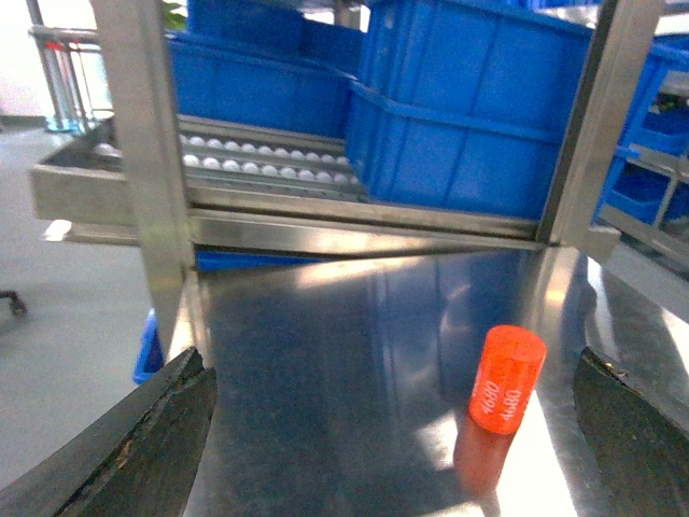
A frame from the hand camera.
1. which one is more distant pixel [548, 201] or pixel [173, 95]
Pixel [548, 201] sits farther back.
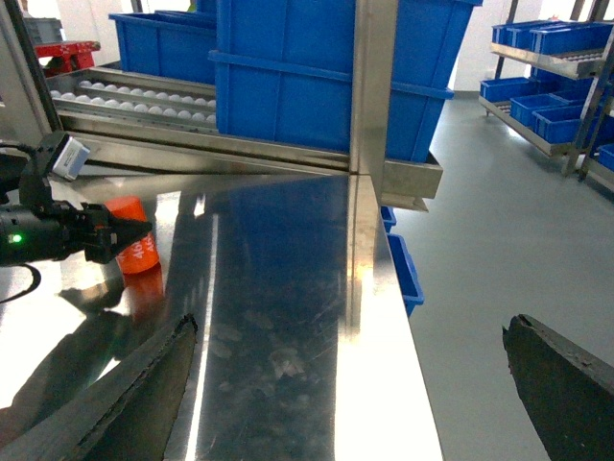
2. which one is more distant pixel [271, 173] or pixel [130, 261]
Pixel [271, 173] sits farther back.
